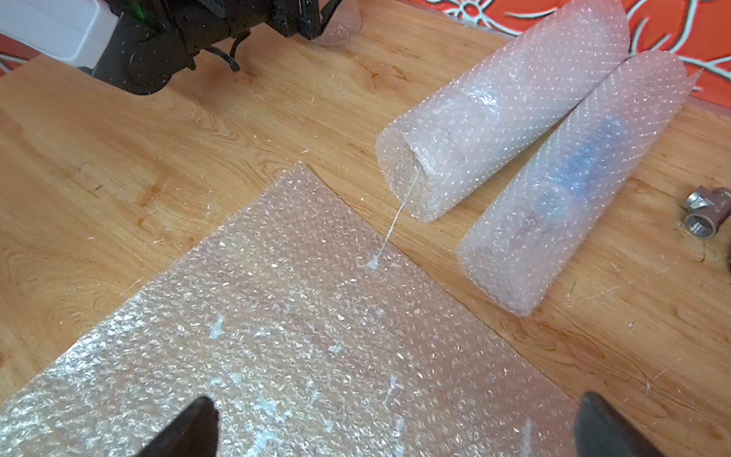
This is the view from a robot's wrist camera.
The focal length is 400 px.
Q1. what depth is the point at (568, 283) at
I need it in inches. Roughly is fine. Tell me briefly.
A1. The point at (568, 283) is at a depth of 14 in.

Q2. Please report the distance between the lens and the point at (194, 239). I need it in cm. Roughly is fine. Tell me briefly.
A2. The camera sees the point at (194, 239) at a depth of 40 cm.

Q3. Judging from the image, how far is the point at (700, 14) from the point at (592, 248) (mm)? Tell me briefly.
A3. Taking depth into account, the point at (700, 14) and the point at (592, 248) are 317 mm apart.

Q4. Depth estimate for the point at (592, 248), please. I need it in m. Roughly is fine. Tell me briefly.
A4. The distance between the lens and the point at (592, 248) is 0.36 m.

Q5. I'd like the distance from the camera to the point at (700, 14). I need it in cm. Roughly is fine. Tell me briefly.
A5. The depth of the point at (700, 14) is 42 cm.

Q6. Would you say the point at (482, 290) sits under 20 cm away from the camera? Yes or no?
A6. no

